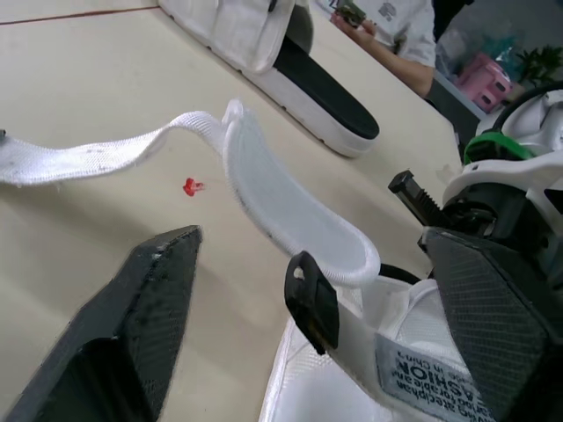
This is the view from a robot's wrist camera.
### What's the camera's distance to the person seen at [396, 27] (meters)? Round it.
1.01

### Which sits further from the lens, the spot at [155, 297] or the spot at [328, 112]?
spot at [328, 112]

### Is the spot at [455, 286] less than 0.07 m out from the lens?
Nope

### how much further back is the spot at [446, 200] compared to the spot at [241, 202]
[meters] Round it.
0.10

### Depth of the spot at [171, 270] from the viewer (meters)? Round it.
0.08

### what is distance of the spot at [508, 369] to the camera
[meters] Round it.
0.07

